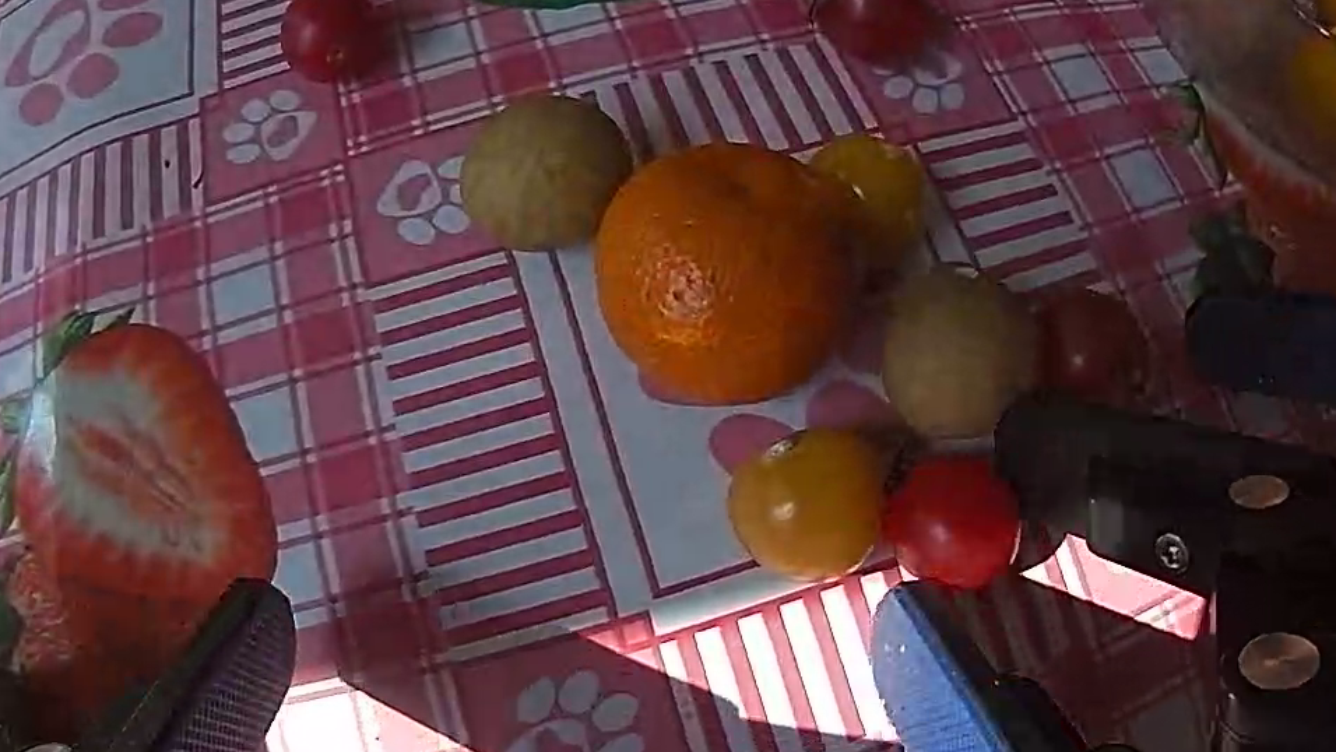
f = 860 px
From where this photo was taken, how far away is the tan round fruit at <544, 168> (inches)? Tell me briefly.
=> Estimated at 5.1 inches.
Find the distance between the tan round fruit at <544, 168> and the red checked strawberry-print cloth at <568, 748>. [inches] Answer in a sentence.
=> The distance is about 3.4 inches.
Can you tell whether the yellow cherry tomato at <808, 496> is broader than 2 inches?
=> no
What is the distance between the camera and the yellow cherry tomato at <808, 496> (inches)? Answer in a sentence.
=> It's about 4.4 inches away.
